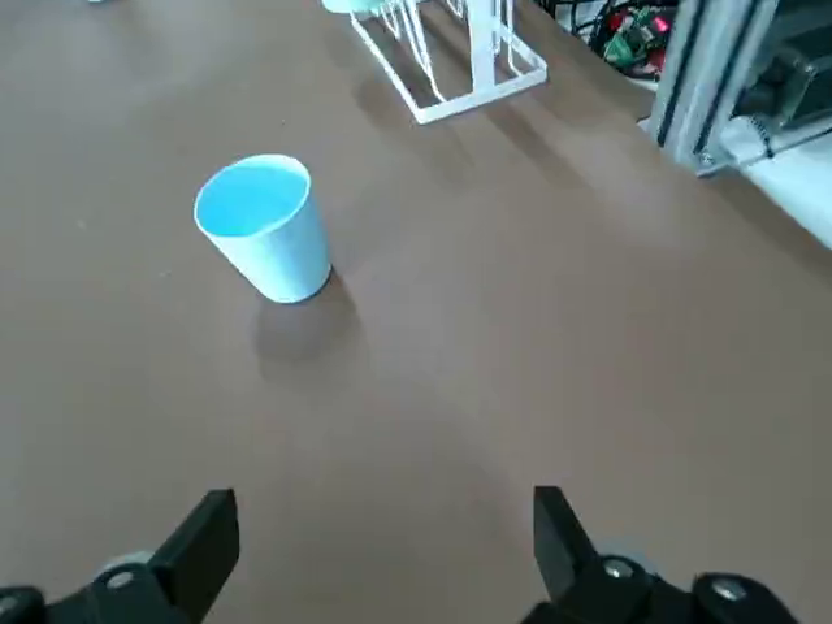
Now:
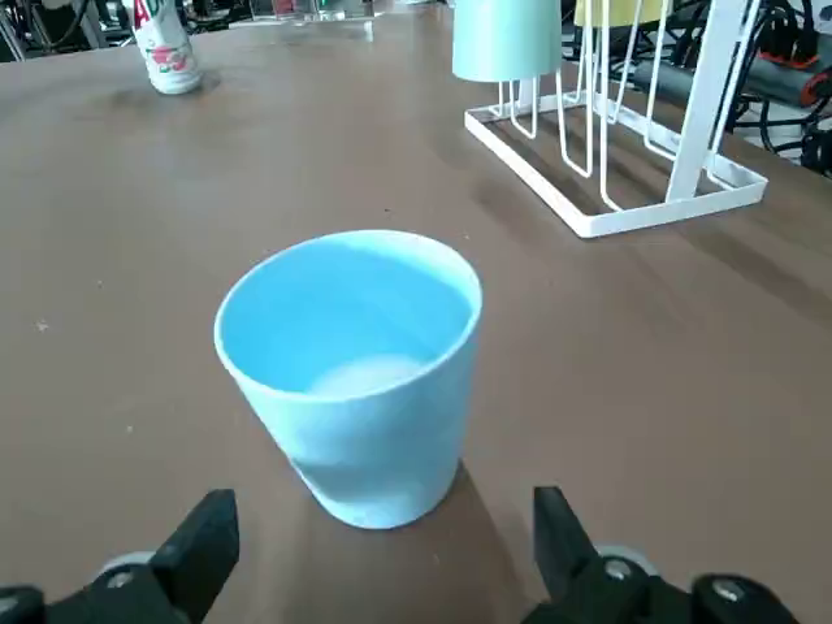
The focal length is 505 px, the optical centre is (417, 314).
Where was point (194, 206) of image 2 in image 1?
[150, 122]
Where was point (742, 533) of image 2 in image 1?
[459, 282]
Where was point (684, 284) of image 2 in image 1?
[475, 151]
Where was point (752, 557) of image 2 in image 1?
[460, 291]
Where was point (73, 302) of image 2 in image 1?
[90, 207]
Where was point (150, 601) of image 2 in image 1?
on the gripper
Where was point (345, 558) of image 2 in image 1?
[277, 317]
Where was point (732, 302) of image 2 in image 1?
[499, 161]
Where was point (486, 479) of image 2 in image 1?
[345, 274]
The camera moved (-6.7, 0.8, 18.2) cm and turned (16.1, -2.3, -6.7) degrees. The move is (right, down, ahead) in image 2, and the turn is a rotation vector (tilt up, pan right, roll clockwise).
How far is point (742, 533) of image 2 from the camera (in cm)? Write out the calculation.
Match in image 1: (459, 282)
Lens distortion: small
With the camera's turn undone = (459, 282) rotated by (-16.1, 2.3, 6.7) degrees = (476, 432)
Shift in x = 476 - 742 = -266 px
Pixels from centre = 476 - 417 = 59 px
Depth = (focal length * move right - pixels from centre * move ahead) / shift = (505 * (-6.7) - 59 * 18.2) / (-266) = (-3383.5 - 1073.8) / (-266) = -4457.3 / (-266) = 16.8 cm
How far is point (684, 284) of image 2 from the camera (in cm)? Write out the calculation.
Match in image 1: (475, 151)
Lens distortion: small
With the camera's turn undone = (475, 151) rotated by (-16.1, 2.3, 6.7) degrees = (502, 306)
Shift in x = 502 - 684 = -182 px
Pixels from centre = 502 - 417 = 85 px
Depth = (focal length * move right - pixels from centre * move ahead) / shift = (505 * (-6.7) - 85 * 18.2) / (-182) = (-3383.5 - 1547) / (-182) = -4930.5 / (-182) = 27.1 cm
